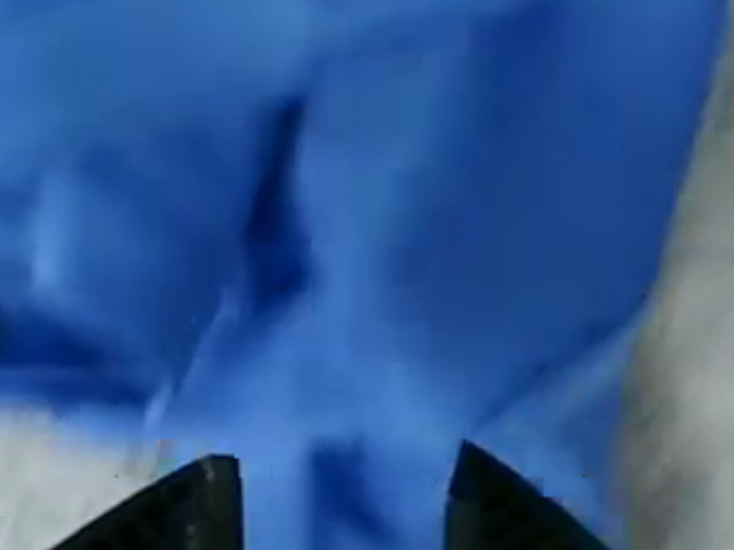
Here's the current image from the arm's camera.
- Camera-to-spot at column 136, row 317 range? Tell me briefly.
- 17.0 cm.
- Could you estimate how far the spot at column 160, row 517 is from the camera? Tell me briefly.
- 11.8 cm, roughly.
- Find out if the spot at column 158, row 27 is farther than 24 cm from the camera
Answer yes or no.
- no
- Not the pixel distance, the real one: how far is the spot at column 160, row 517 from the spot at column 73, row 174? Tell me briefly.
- 6.6 cm
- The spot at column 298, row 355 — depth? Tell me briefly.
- Its depth is about 17.7 cm.
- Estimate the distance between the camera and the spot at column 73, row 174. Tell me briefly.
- Estimated at 16.4 cm.
